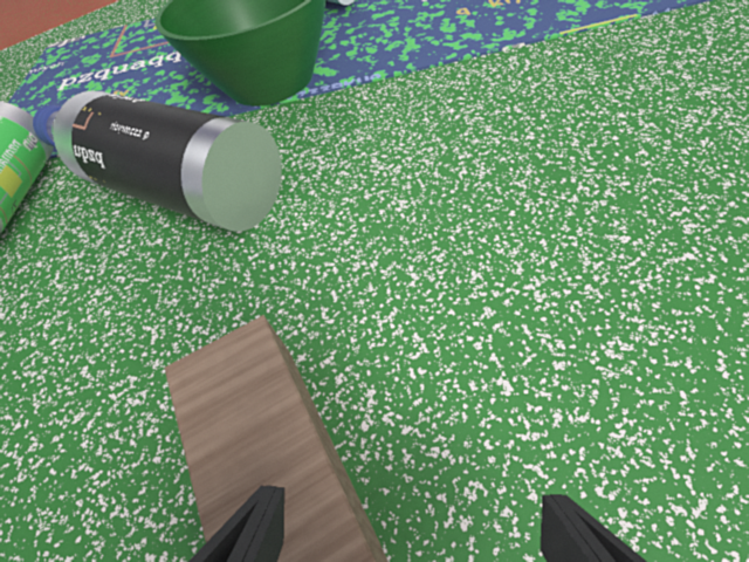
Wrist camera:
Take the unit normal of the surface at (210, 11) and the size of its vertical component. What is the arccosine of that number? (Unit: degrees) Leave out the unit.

69

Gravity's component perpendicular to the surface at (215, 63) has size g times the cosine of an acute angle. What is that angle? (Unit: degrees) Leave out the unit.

68

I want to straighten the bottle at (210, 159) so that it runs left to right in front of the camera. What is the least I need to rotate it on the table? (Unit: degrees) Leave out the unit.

28

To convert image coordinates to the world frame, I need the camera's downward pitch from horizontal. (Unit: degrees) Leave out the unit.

53

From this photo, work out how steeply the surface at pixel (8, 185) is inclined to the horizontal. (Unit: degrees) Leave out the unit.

83

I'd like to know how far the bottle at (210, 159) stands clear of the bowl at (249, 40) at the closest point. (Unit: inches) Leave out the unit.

2

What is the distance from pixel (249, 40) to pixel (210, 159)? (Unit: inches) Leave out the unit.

4

